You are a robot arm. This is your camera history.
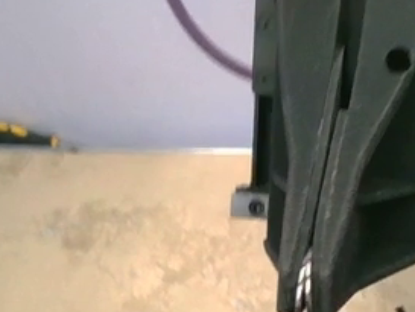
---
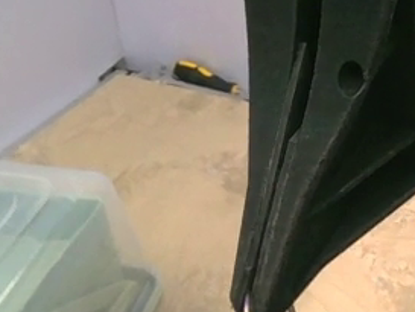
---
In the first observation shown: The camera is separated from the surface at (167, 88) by 87.2 cm.
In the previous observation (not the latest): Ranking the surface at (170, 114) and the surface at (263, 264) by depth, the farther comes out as the surface at (170, 114).
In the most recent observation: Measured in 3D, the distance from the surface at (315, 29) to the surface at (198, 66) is 81.0 cm.
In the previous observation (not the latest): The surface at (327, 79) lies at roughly 18.5 cm from the camera.
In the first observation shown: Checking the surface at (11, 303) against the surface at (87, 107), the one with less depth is the surface at (11, 303).
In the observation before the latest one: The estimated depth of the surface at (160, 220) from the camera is 74.8 cm.
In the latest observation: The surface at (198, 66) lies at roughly 99.2 cm from the camera.
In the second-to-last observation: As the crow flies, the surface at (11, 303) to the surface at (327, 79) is 57.3 cm.
